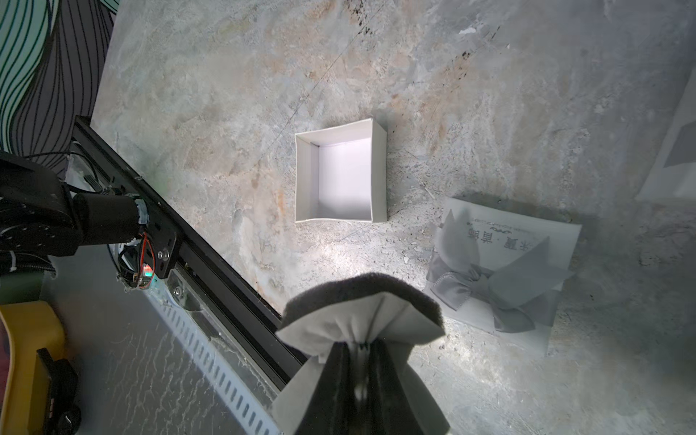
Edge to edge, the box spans 8.4 centimetres.
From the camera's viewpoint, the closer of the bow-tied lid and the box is the bow-tied lid.
